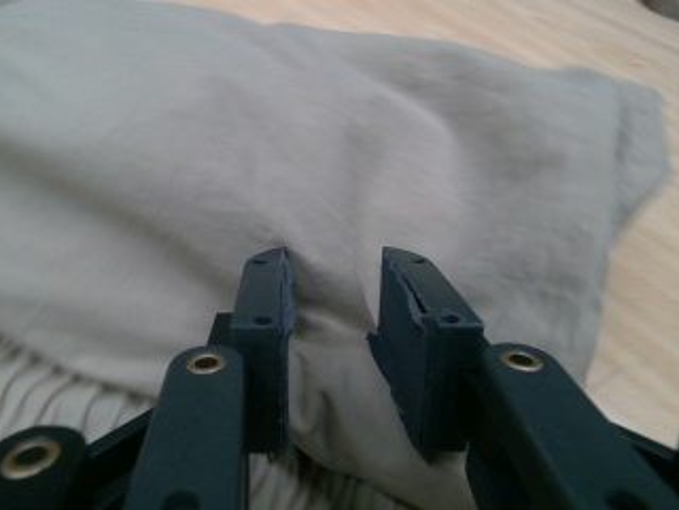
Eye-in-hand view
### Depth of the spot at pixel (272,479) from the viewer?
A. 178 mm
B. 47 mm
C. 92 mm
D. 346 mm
C

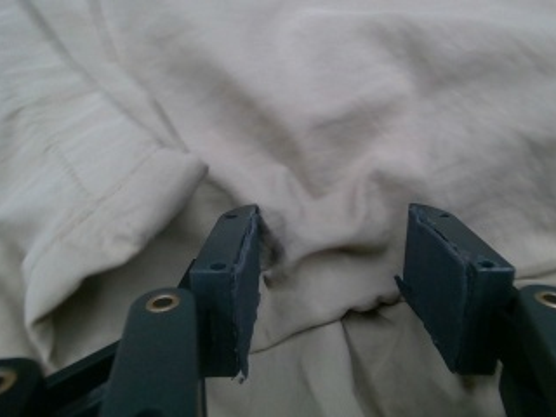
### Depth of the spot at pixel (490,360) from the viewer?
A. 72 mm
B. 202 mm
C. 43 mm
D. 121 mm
A

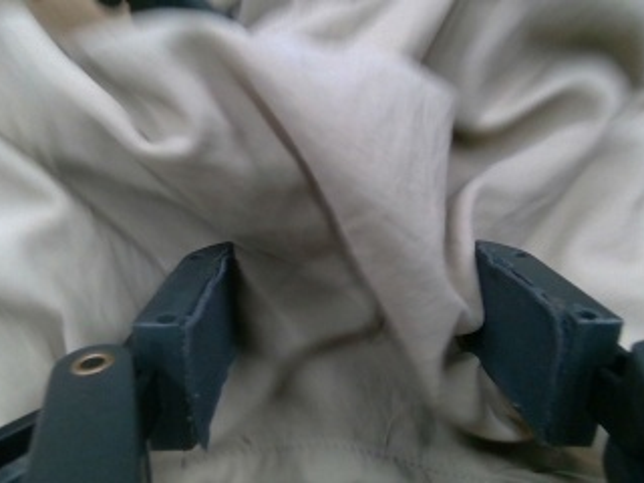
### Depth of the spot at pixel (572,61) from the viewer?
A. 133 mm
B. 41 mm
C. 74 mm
A

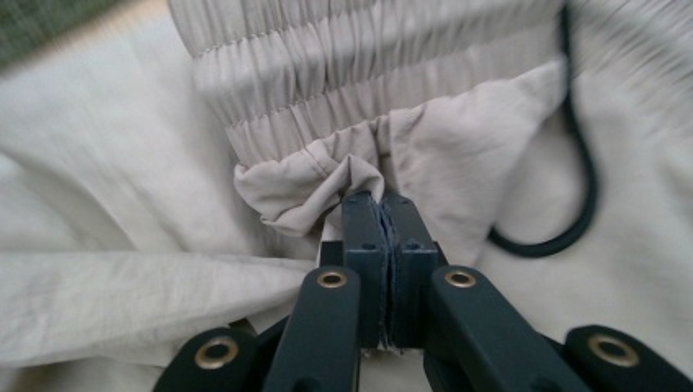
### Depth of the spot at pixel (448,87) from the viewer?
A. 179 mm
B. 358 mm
A

